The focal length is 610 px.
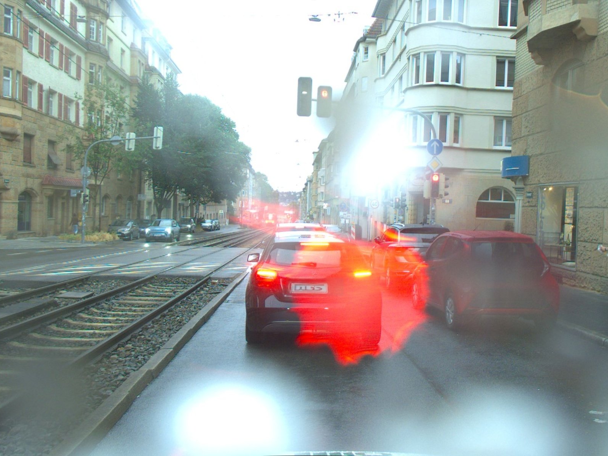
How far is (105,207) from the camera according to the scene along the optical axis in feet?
178

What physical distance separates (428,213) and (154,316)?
3095 centimetres

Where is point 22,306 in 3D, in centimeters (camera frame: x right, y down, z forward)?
(-472, 125, 1034)

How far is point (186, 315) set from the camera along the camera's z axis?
10.1 metres

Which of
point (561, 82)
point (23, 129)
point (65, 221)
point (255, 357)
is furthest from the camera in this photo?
point (65, 221)

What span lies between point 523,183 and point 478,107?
673 inches

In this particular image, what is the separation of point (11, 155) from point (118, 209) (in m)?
23.3

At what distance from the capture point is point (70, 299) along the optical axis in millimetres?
12379

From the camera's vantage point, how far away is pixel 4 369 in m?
6.94

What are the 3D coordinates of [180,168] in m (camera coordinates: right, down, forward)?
(-10.98, -4.99, 54.52)

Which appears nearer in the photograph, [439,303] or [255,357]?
[255,357]

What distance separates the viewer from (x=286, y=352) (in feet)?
24.7

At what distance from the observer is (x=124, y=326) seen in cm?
976

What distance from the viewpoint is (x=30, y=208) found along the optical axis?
1541 inches

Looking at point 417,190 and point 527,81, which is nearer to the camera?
point 527,81

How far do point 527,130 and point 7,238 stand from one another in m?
29.2

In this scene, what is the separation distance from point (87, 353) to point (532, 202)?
13.9m

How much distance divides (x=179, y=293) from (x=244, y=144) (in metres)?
66.5

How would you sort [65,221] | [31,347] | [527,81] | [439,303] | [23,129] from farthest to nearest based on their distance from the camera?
[65,221]
[23,129]
[527,81]
[439,303]
[31,347]

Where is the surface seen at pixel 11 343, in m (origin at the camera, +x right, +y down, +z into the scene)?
(-3.81, 1.43, 8.04)

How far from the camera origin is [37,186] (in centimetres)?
3878

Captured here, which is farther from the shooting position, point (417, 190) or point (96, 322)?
point (417, 190)

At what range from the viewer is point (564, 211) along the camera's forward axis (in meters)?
17.2
